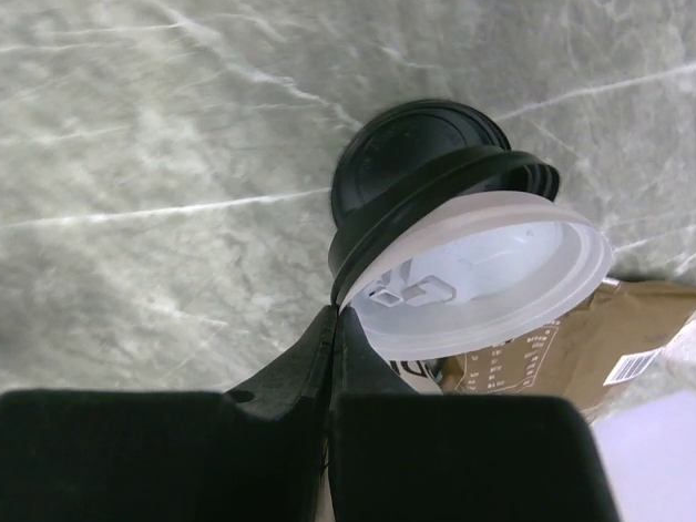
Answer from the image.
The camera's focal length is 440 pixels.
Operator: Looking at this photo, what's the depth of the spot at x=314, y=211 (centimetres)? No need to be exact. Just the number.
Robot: 23
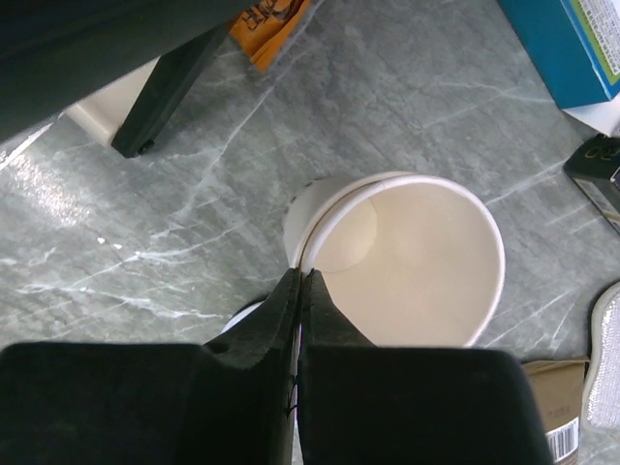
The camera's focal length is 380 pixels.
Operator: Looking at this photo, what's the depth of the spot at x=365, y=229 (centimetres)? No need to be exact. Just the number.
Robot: 22
